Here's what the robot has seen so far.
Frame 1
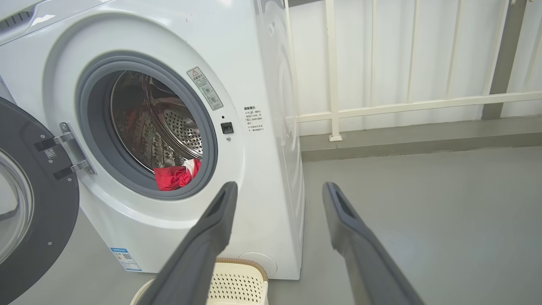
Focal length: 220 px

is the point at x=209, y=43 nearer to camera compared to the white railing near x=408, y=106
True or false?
True
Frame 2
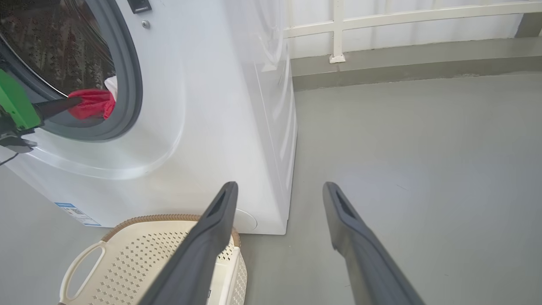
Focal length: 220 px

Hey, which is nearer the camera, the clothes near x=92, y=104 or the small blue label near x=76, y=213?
The clothes
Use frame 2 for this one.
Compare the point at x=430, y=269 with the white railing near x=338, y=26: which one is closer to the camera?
The point at x=430, y=269
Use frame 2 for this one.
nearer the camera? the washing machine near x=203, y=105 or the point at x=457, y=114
The washing machine near x=203, y=105
